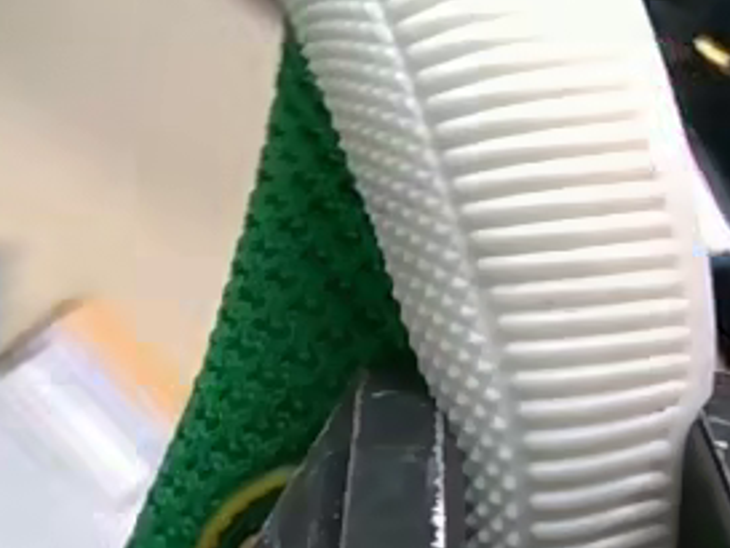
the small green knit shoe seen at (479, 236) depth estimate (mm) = 74
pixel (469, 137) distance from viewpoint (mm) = 74
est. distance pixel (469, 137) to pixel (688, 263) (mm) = 18
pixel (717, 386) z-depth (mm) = 78
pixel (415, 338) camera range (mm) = 77
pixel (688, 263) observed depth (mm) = 73
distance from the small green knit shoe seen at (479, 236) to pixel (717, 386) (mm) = 22
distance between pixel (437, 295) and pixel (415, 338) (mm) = 4
